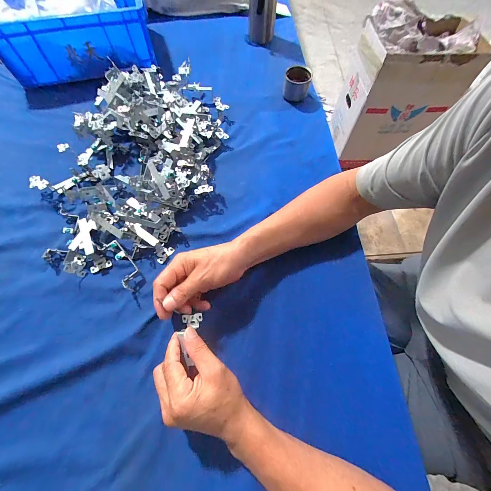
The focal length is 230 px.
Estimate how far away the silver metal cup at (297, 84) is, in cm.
58.0
